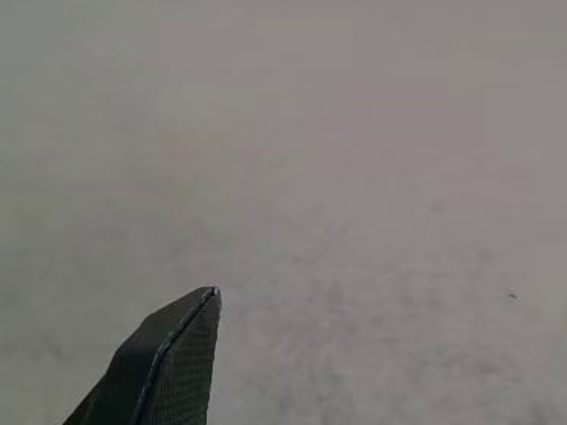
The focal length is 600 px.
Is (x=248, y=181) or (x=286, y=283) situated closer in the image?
(x=286, y=283)

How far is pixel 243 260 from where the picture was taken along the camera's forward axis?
0.23 metres

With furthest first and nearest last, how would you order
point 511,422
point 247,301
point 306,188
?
point 306,188
point 247,301
point 511,422

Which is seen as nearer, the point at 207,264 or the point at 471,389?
the point at 471,389

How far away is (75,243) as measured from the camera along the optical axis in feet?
0.81

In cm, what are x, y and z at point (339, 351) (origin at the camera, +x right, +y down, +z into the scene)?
(1.8, 4.5, 19.2)

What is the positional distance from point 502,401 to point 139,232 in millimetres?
152

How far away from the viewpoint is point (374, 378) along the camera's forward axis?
0.599 feet

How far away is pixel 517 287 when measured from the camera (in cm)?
20.6

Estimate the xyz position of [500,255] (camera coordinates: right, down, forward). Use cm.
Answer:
(8.2, 1.6, 22.0)

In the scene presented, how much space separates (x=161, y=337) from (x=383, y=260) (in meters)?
0.15

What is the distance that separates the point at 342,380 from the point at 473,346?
0.04 meters

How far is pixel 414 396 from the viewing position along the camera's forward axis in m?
0.18

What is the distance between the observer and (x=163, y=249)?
0.24 metres

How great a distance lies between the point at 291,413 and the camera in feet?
0.58

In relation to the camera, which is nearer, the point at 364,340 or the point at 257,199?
the point at 364,340

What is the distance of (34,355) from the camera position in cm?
20.3

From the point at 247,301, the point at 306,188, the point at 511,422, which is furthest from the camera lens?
the point at 306,188

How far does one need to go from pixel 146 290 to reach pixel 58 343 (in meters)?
0.03

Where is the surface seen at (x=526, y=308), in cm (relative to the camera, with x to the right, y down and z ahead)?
(8.3, 3.3, 19.9)

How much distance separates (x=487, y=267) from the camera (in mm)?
215

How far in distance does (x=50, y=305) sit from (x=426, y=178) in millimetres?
157
